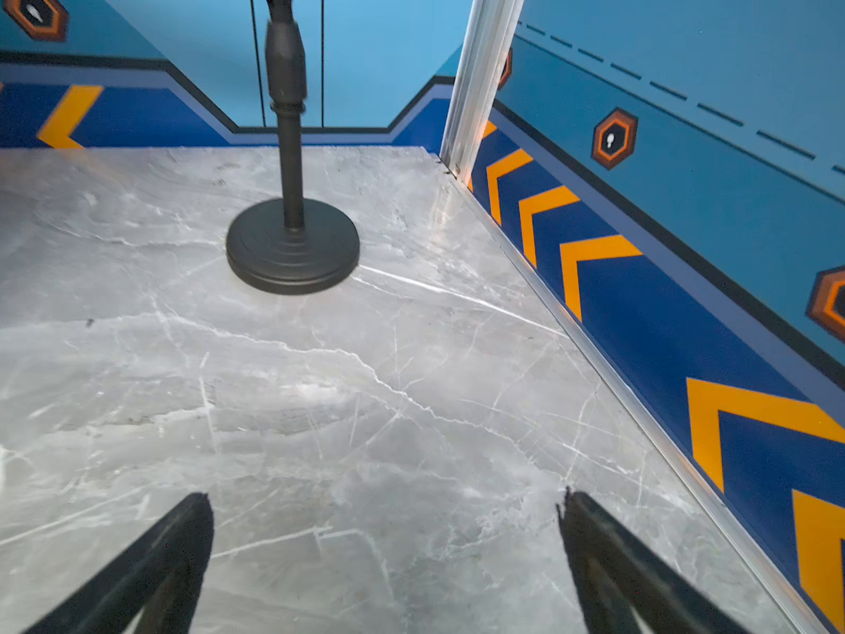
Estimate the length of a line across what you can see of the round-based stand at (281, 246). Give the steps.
True span ≈ 10.9 cm
Edges: (226, 246), (359, 246)
Apparent span = 359 − 226 = 133 px
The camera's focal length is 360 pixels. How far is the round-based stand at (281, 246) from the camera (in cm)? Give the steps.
Depth = focal length × true span / apparent span = 360 × 10.9 / 133 = 29.5 cm
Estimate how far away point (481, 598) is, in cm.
17.1
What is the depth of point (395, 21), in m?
0.41
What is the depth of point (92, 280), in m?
0.27
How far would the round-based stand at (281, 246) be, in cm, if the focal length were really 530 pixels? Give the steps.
Depth = focal length × true span / apparent span = 530 × 10.9 / 133 = 43.4 cm
